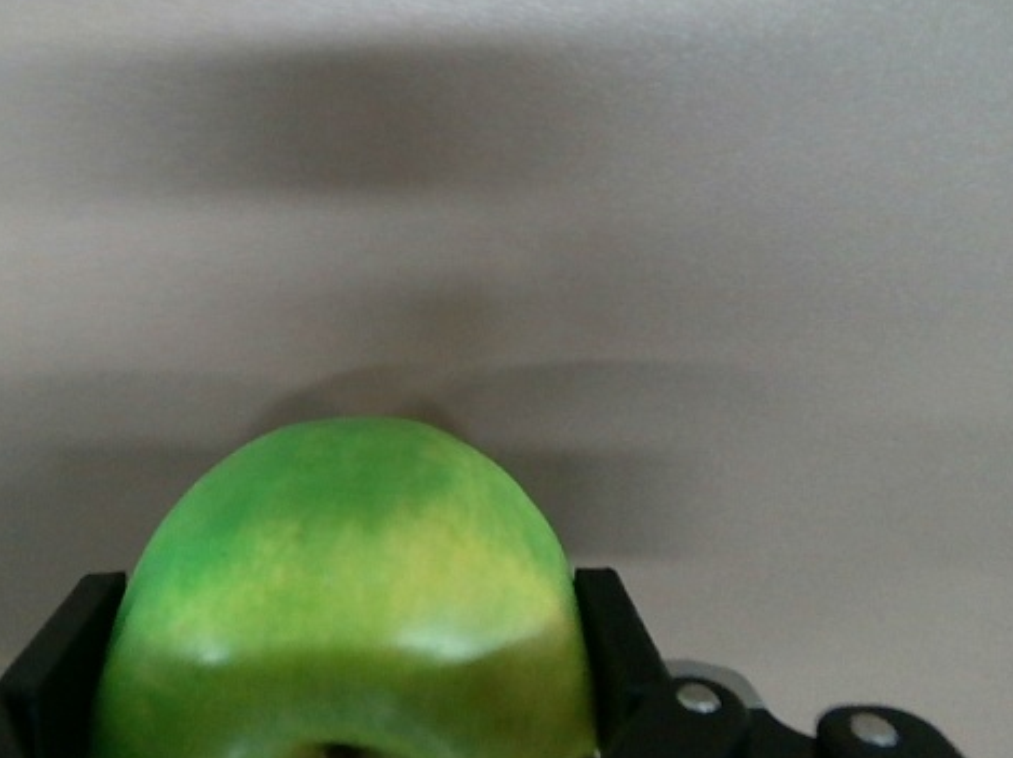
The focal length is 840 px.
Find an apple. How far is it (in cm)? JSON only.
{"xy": [346, 629], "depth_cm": 11.3}
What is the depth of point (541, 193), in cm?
17.4
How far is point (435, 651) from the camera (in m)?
0.113
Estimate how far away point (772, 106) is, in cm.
16.5
